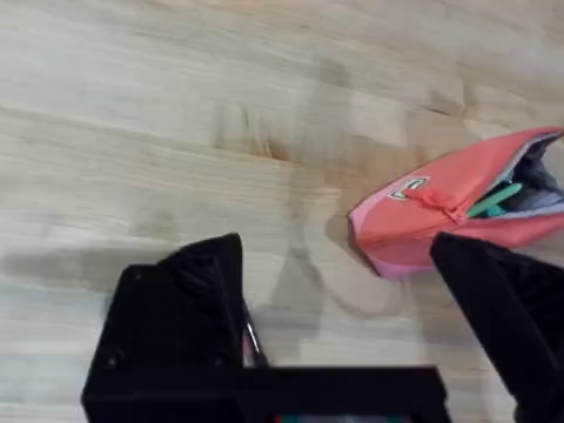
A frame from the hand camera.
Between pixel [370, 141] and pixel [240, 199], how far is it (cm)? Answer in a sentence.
My estimate is 15.6cm.
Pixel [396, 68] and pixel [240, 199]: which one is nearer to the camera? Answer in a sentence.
Pixel [240, 199] sits closer.
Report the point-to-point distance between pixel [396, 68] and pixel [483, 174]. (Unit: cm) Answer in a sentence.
The distance is about 16.3cm.
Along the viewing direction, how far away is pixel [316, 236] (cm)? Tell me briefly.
Roughly 41.8cm.
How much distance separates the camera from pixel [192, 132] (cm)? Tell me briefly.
About 38.6cm from the camera.
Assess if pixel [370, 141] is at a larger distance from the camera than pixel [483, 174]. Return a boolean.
True
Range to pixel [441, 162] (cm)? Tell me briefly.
43.5cm.
